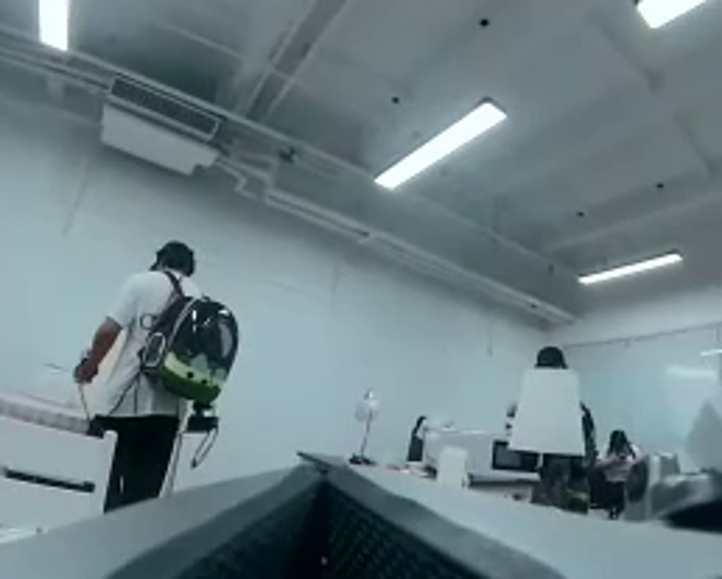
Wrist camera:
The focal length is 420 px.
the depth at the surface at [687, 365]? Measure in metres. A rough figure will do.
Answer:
4.6 metres
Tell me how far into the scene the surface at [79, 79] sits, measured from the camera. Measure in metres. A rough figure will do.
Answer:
2.7 metres
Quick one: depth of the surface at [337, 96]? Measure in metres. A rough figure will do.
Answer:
3.5 metres
